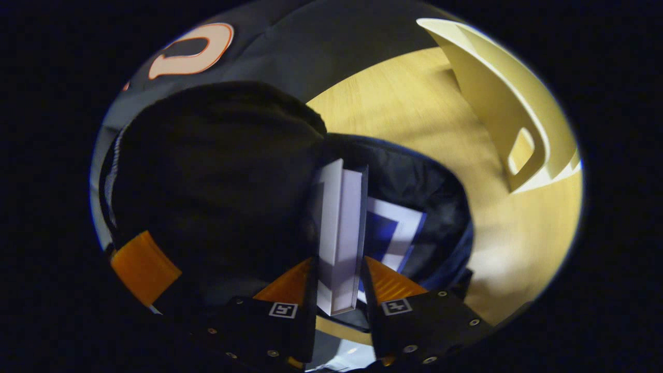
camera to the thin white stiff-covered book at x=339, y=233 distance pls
The distance between the camera and the thin white stiff-covered book at x=339, y=233 comes out to 140 mm.
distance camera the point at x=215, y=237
Seen from the camera, the point at x=215, y=237 lies at a depth of 90 mm.
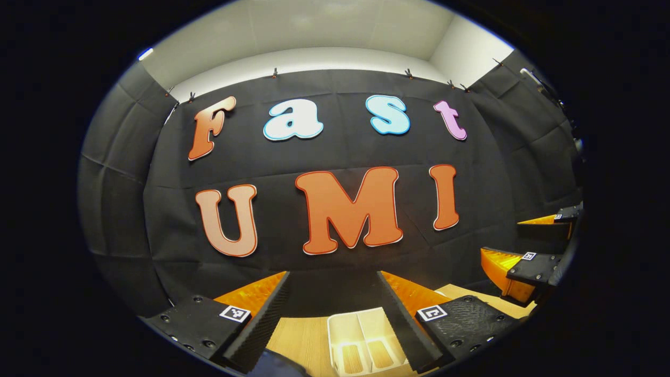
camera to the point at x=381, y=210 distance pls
The distance between the camera and the point at x=381, y=210 comes out to 487 mm.
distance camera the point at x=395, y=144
Seen from the camera, the point at x=395, y=144 lies at a depth of 527 mm.
